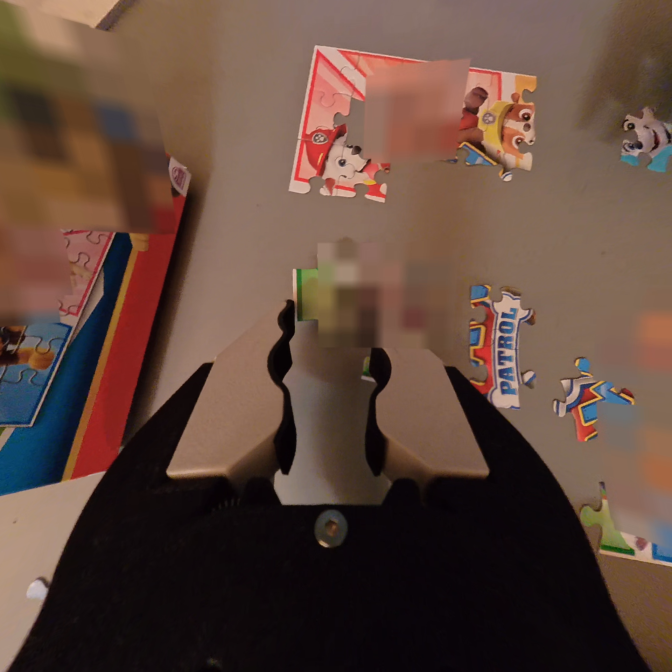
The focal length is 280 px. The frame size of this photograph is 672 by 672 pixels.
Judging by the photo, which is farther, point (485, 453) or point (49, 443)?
point (49, 443)

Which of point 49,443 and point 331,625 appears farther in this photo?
point 49,443

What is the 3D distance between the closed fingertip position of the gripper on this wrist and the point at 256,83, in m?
0.18

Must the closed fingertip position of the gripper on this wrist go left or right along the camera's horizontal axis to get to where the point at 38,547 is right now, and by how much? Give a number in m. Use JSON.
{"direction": "left", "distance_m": 0.171}

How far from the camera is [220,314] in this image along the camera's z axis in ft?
0.60

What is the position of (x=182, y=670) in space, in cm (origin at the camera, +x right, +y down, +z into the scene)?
(-2.0, 4.3, 3.6)

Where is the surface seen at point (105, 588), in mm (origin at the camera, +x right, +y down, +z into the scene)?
(-37, 41, 46)

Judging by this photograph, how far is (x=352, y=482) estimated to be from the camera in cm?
17.0

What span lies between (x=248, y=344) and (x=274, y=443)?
0.04 m

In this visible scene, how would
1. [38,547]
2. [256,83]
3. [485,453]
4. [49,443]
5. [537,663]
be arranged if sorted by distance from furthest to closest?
[256,83]
[38,547]
[49,443]
[485,453]
[537,663]

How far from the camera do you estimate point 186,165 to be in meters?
0.20

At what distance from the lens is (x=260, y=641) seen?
0.04 m

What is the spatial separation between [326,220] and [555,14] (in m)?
0.24

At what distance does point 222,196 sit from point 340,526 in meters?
0.21

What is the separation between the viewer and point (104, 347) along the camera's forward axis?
142 mm

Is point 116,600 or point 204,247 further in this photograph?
point 204,247

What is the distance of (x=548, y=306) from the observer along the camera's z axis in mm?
186

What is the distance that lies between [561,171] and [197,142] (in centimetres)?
25.6

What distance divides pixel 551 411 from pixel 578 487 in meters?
0.05

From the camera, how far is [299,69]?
0.677ft

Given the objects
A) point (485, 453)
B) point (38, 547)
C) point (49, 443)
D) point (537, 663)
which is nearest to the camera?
point (537, 663)

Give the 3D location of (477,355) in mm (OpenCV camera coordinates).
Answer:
(91, 13, 181)

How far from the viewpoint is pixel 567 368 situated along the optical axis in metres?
0.18

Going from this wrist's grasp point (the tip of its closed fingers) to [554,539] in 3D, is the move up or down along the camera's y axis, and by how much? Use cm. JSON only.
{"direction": "down", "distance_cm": 5.2}

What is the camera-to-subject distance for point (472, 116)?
0.20 m

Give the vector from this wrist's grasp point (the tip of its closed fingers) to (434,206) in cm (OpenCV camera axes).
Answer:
(6.8, -7.5, 4.2)

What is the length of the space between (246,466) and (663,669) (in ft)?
0.90
